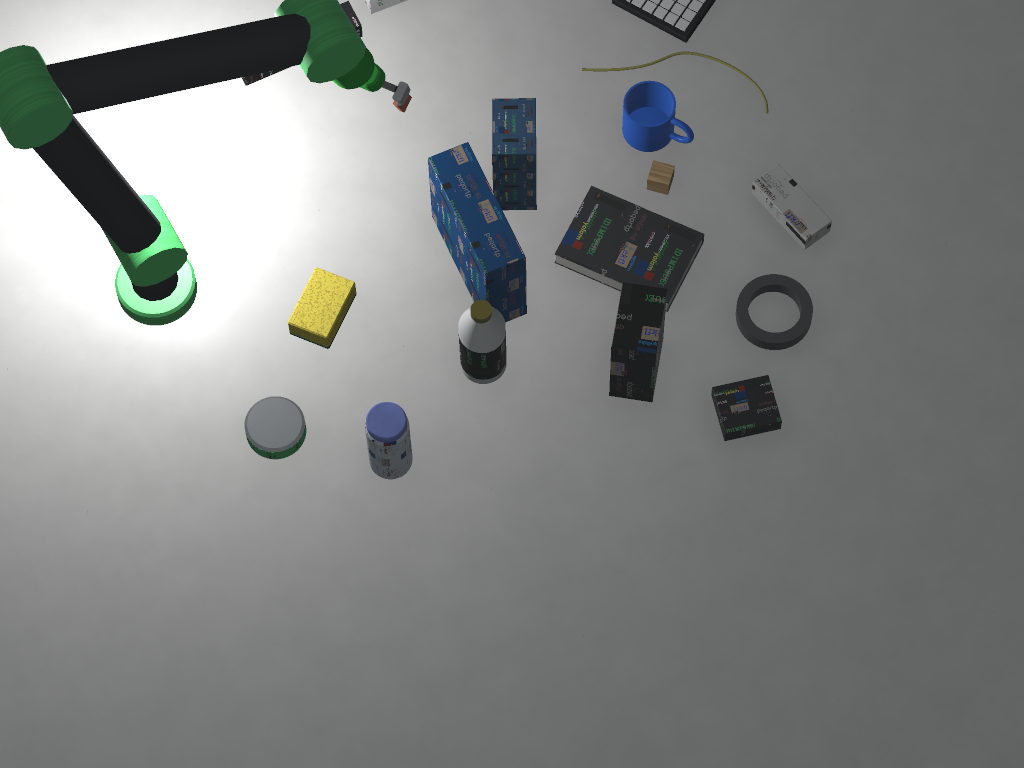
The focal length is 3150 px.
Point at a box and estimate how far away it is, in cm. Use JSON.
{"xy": [514, 153], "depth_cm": 443.0}
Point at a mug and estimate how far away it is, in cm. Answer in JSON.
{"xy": [651, 117], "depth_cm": 464.3}
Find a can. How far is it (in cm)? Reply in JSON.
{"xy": [275, 427], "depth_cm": 441.4}
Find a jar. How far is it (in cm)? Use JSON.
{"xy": [388, 440], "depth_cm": 429.1}
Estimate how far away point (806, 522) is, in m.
4.386
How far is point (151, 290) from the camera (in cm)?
446.5
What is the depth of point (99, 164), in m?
4.103
